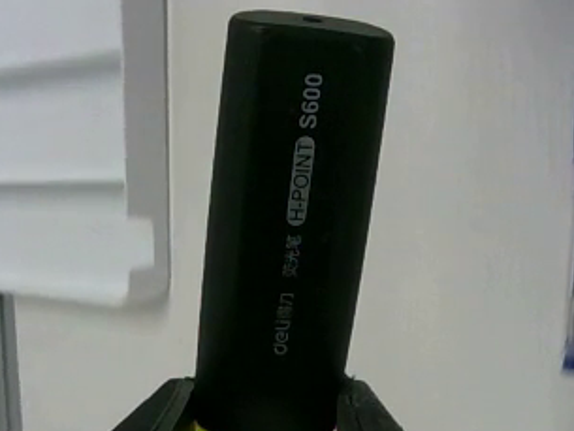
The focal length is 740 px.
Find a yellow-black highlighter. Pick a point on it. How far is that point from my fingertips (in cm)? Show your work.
Where the fingertips would meet: pixel (261, 401), depth: about 14.9 cm
Yellow-black highlighter: pixel (307, 78), depth: about 10.9 cm
Ahead = object depth - fingertip depth = 10.9 - 14.9 = -4.0 cm
Right of the fingertips: about 0.9 cm
Down from the fingertips: about -5.3 cm
Total distance = sqrt(ahead^2 + right^2 + down^2) = sqrt((-4.0)^2 + 0.9^2 + (-5.3)^2) = 6.7 cm
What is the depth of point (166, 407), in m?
0.130
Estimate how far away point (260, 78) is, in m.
0.108
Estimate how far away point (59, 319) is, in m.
0.566
